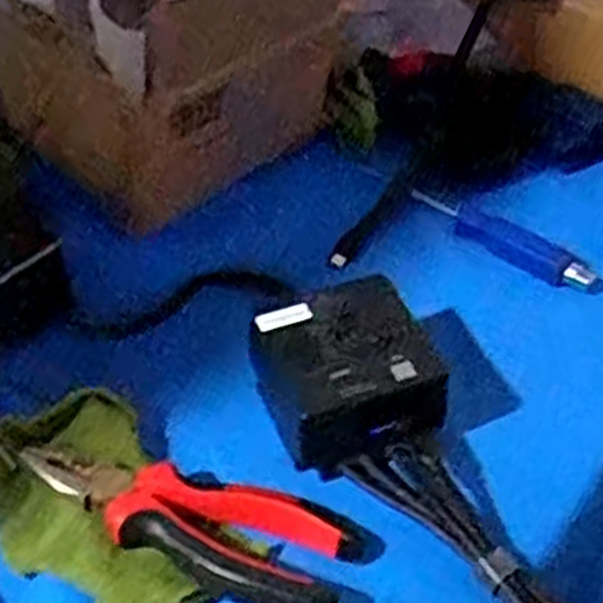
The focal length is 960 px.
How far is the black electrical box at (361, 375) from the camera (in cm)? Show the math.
Edges: (267, 409), (430, 337)
Actual size ~ 8.5 cm
Apparent size = sqrt((430 - 267)**2 + (409 - 337)**2) = 178 px
Distance from the camera = focal length * actual size / apparent size = 960 * 8.5 / 178 = 45.8 cm
